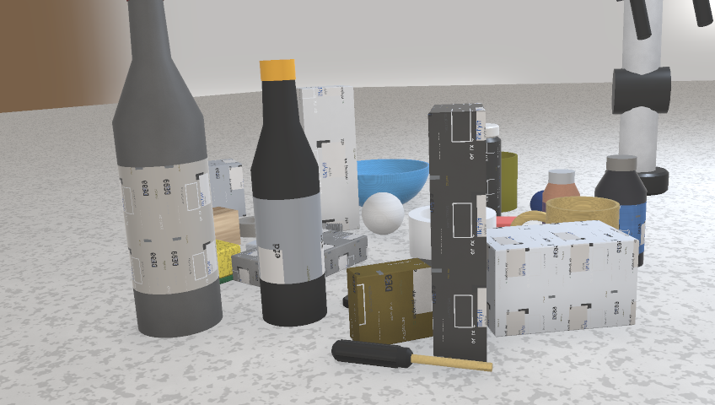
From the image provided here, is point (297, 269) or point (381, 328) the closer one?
point (381, 328)

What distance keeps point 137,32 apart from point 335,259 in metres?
0.31

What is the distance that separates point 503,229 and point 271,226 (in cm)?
20.6

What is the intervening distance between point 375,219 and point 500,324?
32.8cm

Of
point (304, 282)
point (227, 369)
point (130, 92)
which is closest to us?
point (227, 369)

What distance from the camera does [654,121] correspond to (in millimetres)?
1008

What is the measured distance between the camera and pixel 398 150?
166.8 cm

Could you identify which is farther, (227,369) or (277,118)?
(277,118)

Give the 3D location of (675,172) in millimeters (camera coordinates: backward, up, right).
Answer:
(-1193, 56, 593)

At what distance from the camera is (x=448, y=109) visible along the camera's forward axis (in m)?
0.47

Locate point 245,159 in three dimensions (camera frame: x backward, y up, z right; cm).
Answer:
(-163.1, 10.8, -28.5)

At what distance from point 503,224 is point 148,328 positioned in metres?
0.45

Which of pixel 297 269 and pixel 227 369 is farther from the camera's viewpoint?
pixel 297 269

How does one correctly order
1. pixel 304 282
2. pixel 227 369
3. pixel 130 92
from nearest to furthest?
pixel 227 369
pixel 130 92
pixel 304 282

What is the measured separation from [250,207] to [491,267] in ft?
2.01

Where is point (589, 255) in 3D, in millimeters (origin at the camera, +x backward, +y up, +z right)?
(-519, -43, 188)

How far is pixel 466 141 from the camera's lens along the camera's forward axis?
1.450 feet

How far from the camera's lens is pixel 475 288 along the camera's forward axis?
1.521 feet

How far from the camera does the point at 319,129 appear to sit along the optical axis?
84.9 centimetres

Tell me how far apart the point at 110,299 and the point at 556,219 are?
45.4cm

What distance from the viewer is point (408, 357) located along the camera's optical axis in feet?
1.55

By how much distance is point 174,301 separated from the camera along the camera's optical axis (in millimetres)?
550

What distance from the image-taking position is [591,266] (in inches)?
20.53
